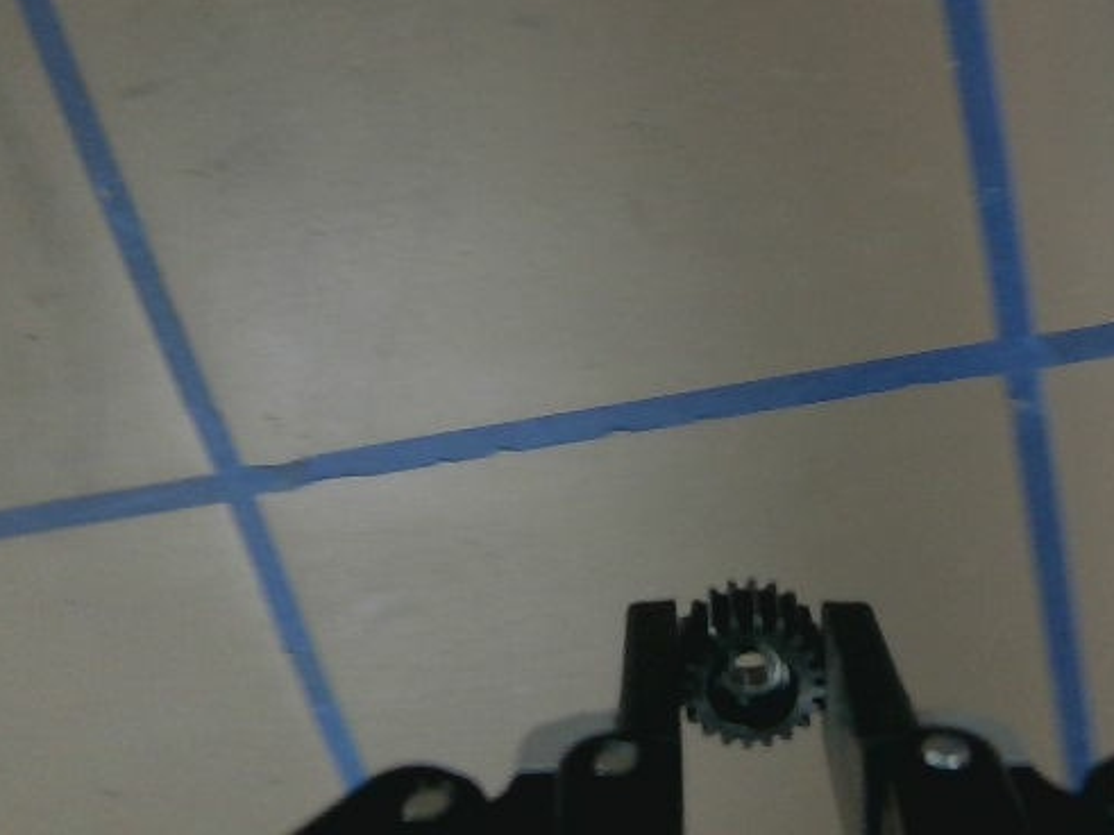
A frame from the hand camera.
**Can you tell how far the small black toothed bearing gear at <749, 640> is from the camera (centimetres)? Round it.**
14cm

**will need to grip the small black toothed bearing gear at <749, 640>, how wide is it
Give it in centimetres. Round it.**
2cm

